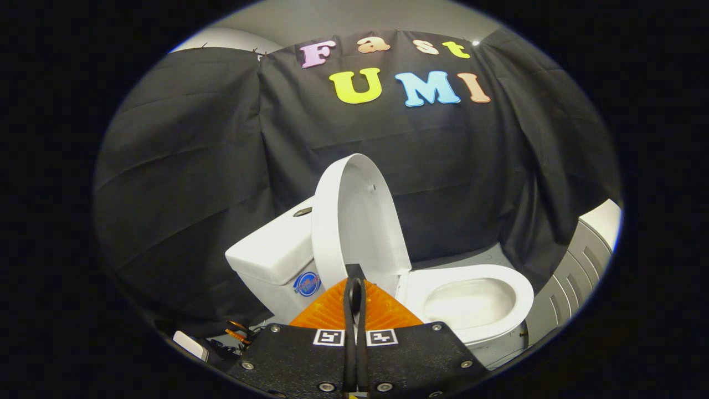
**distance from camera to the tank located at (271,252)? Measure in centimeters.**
17.7 centimeters.

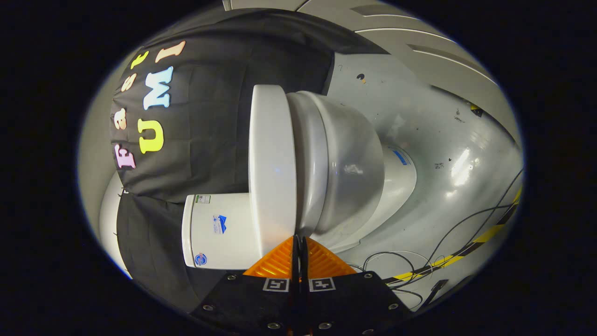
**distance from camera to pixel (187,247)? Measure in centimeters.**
33.7 centimeters.

